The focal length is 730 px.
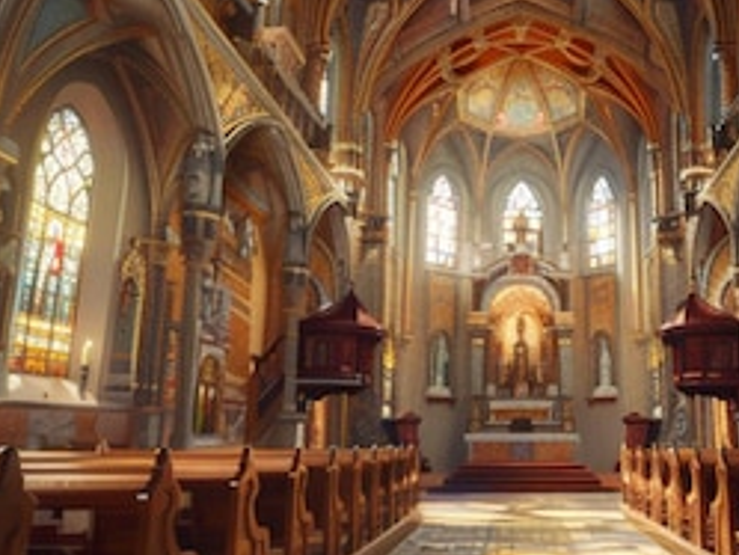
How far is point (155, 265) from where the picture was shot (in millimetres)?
12223

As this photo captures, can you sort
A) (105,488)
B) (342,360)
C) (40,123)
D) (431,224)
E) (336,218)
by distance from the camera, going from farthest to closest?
(431,224), (336,218), (342,360), (40,123), (105,488)

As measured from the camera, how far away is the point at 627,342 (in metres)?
21.0

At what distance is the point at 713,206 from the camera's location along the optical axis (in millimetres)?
13763

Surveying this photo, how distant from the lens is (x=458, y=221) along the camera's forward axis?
2443 cm

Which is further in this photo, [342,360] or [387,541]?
[342,360]

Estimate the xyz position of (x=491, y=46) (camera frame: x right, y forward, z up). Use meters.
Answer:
(3.81, 21.88, 6.94)

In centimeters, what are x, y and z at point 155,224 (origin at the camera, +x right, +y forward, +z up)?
(-315, 1239, 81)

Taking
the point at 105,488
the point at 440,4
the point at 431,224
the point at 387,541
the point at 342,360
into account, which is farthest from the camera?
the point at 431,224

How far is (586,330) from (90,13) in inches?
655

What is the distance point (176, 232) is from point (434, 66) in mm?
11910

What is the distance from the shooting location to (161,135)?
12508 mm

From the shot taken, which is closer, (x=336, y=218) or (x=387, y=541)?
(x=387, y=541)

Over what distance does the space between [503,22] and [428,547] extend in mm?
17239

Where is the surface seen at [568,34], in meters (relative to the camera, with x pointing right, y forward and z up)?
(5.78, 20.35, 6.95)

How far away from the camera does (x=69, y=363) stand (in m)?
11.4

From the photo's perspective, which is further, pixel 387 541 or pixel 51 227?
pixel 51 227

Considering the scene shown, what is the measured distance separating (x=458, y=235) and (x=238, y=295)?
11.4 m

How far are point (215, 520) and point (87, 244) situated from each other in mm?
7896

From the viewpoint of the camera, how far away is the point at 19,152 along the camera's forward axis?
9936 mm

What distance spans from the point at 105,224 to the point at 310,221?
3651 mm

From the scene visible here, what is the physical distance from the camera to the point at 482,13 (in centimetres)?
2036

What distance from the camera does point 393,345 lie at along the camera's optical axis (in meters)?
20.2
